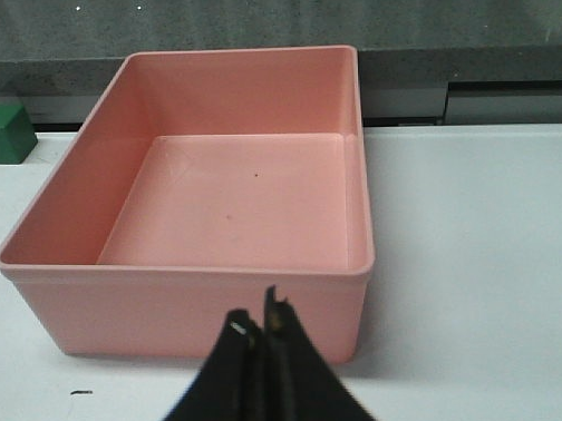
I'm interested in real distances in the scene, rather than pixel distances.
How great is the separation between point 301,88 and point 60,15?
0.352 m

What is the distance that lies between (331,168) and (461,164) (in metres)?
0.128

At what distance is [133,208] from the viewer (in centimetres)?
52.5

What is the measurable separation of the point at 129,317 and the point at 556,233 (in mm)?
356

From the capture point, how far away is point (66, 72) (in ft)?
1.959

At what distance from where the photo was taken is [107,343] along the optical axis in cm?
38.7

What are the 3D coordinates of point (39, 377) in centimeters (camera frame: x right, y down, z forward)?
(-17.3, 12.0, 39.1)

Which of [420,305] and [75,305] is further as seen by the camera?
[420,305]

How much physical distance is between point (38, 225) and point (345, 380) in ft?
0.788

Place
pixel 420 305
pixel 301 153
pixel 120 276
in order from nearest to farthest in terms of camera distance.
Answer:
pixel 120 276 → pixel 420 305 → pixel 301 153

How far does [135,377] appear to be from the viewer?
38.8 centimetres

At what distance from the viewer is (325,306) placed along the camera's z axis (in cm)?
33.9

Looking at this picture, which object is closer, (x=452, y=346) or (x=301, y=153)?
(x=452, y=346)

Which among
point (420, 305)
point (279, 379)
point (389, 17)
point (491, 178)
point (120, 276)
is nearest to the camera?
point (279, 379)

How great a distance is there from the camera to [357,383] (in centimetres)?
37.7

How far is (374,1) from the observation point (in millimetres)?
664

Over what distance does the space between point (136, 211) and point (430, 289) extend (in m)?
0.276

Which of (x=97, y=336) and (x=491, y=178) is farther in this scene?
(x=491, y=178)

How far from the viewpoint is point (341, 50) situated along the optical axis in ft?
1.798

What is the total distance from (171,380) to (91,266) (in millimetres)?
107

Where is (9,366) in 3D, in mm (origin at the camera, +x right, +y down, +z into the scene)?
(-199, 115, 399)

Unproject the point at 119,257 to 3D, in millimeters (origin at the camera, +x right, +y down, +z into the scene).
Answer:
(-141, 41, 475)

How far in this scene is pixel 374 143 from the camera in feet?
1.961
